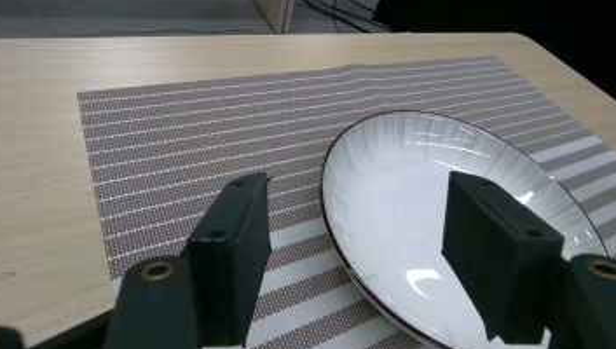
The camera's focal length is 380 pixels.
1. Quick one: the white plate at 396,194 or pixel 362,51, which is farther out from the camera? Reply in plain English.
Farther: pixel 362,51
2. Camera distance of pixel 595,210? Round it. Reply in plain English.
Maybe 30 cm.
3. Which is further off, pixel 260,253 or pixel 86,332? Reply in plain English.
That's pixel 260,253.
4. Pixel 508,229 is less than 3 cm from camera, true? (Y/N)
N
